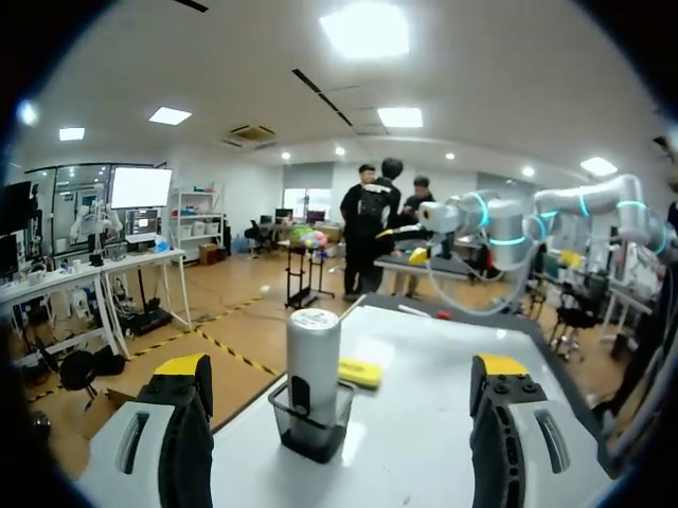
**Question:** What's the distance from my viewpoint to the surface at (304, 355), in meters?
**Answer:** That's 0.18 m.

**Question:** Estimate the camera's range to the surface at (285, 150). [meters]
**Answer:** The camera is 4.45 m from the surface at (285, 150).

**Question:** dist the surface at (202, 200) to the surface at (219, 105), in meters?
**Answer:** Around 2.39 m, point to point.

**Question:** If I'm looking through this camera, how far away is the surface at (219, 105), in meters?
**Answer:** The depth is 2.20 m.

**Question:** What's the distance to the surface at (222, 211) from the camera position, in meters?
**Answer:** The depth is 4.28 m.

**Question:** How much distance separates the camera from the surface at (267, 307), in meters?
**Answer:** The camera is 2.39 m from the surface at (267, 307).

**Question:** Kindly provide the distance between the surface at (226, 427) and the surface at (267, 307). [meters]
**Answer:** That's roughly 2.30 m.

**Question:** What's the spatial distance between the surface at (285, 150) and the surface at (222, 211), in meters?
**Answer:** About 1.91 m apart.

